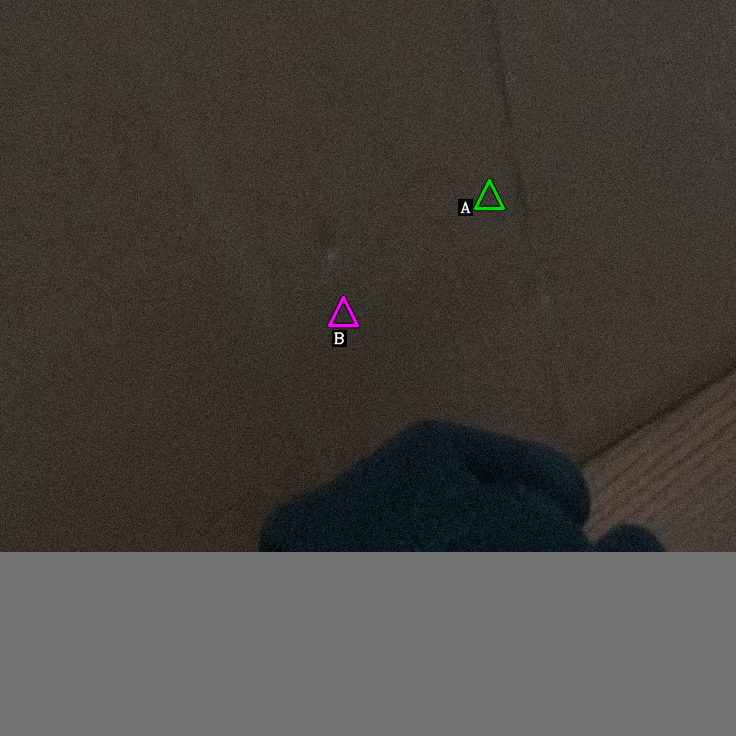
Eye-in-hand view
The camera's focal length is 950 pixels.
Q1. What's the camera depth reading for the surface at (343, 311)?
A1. 0.423m

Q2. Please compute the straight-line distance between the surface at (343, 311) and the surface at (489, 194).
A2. 0.085m

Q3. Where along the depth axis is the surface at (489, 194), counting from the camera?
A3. 0.431m

